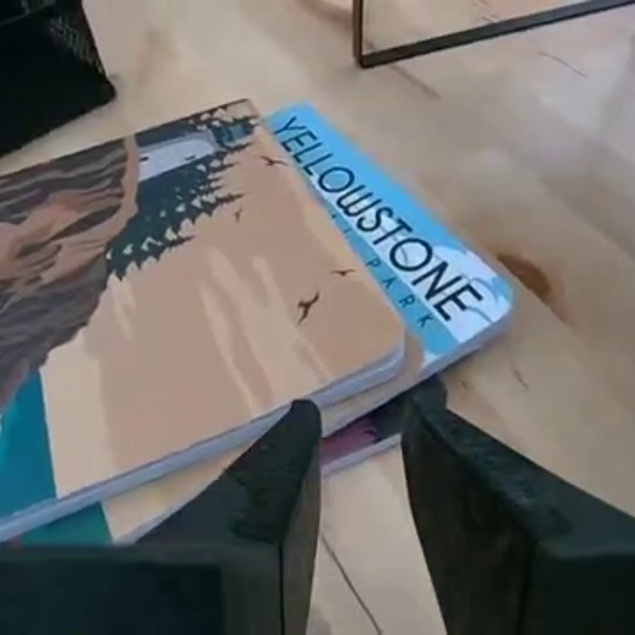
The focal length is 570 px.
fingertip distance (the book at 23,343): 12.2 centimetres.
